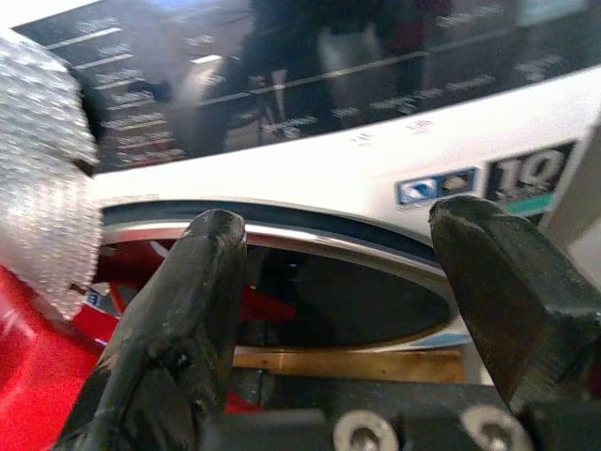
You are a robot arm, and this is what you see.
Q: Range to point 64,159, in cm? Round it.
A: 22
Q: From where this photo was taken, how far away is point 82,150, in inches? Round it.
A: 9
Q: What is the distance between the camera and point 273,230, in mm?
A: 240
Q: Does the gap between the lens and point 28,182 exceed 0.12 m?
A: yes
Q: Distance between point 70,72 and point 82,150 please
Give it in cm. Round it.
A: 5
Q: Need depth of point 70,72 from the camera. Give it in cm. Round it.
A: 18
